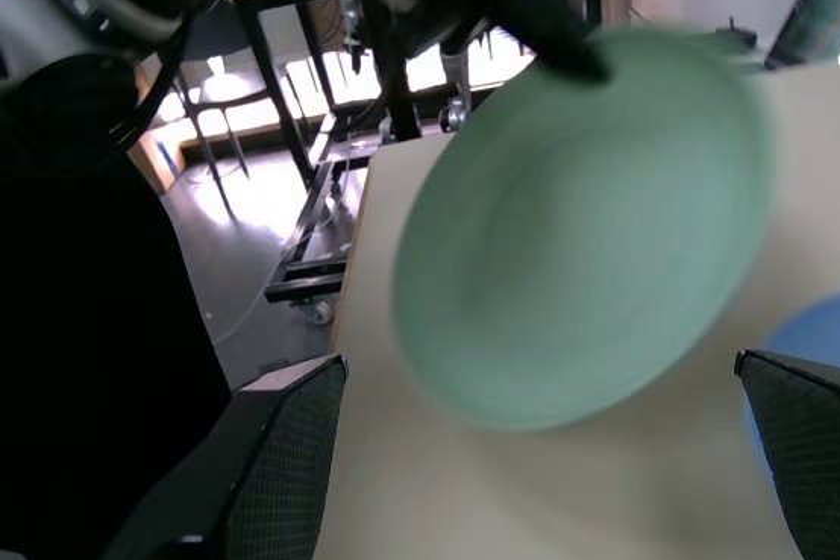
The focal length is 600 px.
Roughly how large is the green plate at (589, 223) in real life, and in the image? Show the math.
Actual size ≈ 18.2 cm
Edge pixels: (439, 399), (726, 64)
Size in the image = sqrt((726 - 439)^2 + (399 - 64)^2) = 441 px
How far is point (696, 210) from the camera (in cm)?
24.9
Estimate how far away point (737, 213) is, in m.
0.230
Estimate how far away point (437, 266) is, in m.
0.304
